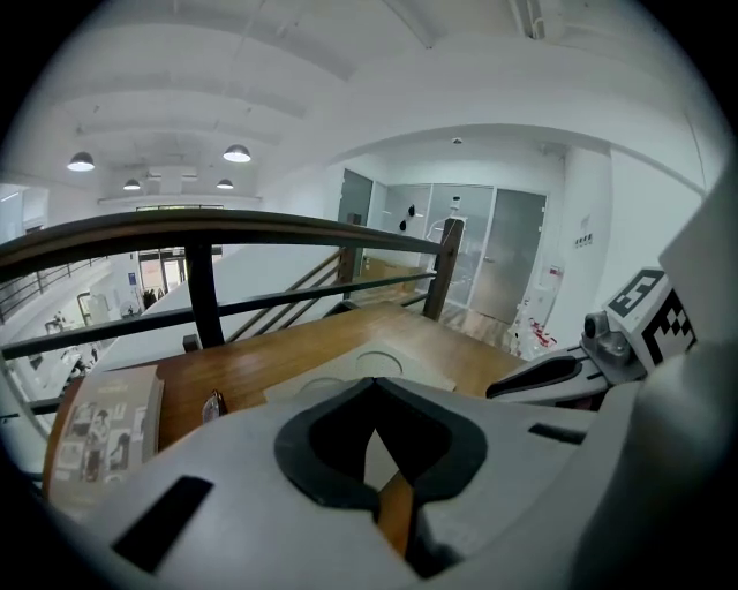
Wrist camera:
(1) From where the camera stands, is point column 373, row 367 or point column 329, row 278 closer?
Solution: point column 373, row 367
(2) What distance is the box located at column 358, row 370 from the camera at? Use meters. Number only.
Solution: 0.28
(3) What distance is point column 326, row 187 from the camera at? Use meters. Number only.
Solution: 3.04
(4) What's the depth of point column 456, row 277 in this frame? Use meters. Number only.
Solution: 3.46
